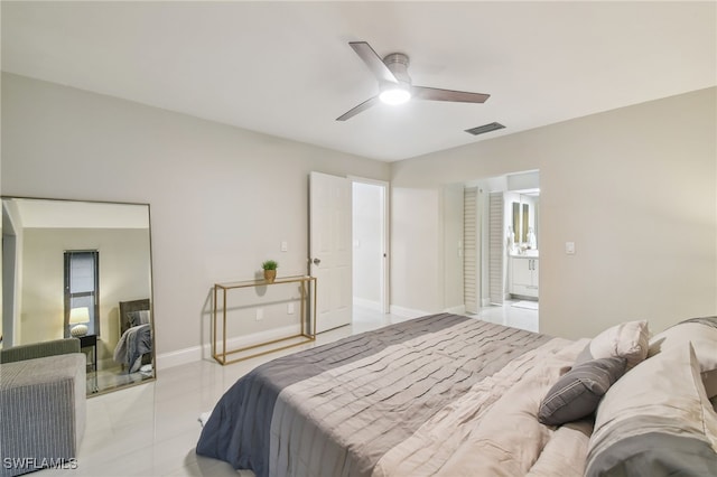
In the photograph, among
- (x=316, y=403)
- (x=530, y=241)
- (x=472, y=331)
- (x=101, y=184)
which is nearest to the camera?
(x=316, y=403)

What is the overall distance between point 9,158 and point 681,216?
541cm

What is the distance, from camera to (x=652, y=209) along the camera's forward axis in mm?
2822

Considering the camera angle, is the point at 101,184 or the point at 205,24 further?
the point at 101,184

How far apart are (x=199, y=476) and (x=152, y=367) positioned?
1.52 metres

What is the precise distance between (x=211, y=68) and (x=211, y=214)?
1494 mm

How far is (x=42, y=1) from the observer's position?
65.0 inches

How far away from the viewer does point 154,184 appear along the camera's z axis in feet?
9.72

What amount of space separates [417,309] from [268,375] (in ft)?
11.6

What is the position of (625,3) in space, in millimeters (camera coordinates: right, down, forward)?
(1414, -1242, 1656)

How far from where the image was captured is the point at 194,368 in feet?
9.87

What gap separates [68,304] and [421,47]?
10.6ft

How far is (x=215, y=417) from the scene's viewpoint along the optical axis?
1725mm

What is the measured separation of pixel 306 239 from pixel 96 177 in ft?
7.15

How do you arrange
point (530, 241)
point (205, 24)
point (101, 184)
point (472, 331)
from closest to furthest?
point (205, 24)
point (472, 331)
point (101, 184)
point (530, 241)

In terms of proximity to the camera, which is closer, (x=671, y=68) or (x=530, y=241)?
(x=671, y=68)

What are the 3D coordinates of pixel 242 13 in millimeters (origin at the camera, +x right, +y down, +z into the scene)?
(-644, -1247, 1737)

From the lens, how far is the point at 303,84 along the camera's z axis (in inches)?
99.2

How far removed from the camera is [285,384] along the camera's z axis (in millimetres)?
1443

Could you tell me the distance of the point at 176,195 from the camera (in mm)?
3090

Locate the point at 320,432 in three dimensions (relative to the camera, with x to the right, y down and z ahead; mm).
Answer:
(-138, 717, 1154)

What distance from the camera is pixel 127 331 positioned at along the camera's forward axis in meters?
2.71

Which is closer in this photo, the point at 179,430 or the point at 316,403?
the point at 316,403
